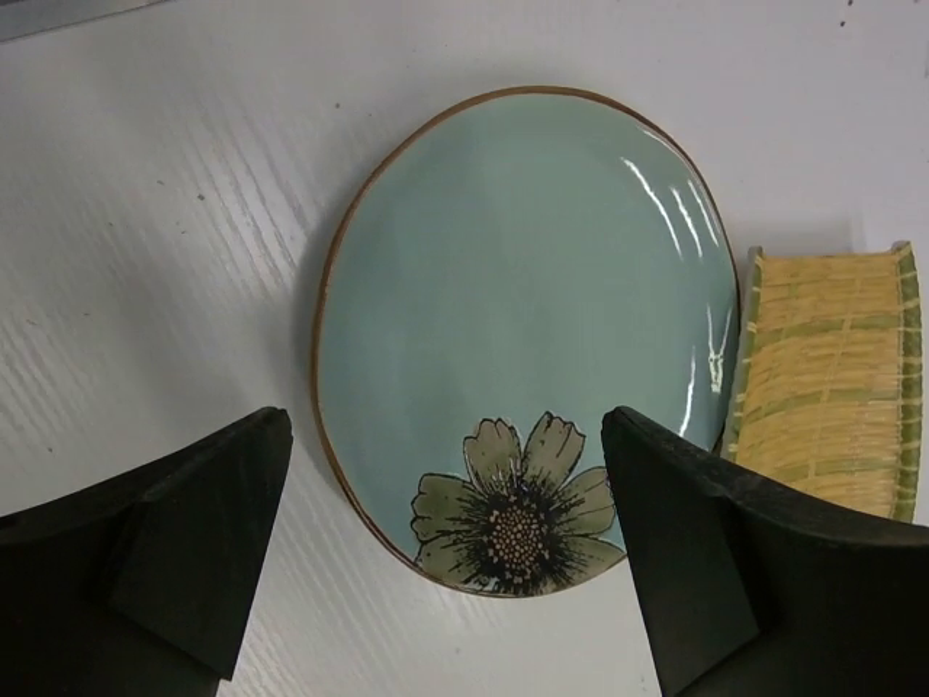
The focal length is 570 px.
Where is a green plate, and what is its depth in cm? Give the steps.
Pixel: (523, 320)
Edges: (525, 89), (525, 596)
Span in pixels = 596 - 89 = 507 px
True span ≈ 19.5 cm
Distance from the camera = focal length × true span / span in pixels = 570 × 19.5 / 507 = 21.9 cm
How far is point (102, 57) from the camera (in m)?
0.16
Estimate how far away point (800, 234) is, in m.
0.31
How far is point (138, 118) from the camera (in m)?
0.17
